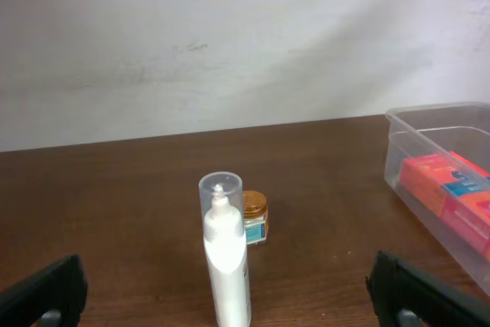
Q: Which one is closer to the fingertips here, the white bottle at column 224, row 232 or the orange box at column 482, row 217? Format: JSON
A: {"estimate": "white bottle"}
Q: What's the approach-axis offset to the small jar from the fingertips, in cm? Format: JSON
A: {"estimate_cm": 19.8}
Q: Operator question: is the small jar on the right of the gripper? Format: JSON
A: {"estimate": true}
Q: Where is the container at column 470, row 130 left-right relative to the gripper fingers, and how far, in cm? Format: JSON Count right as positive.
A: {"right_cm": 32.3}
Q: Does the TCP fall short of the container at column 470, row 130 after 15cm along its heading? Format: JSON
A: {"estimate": true}
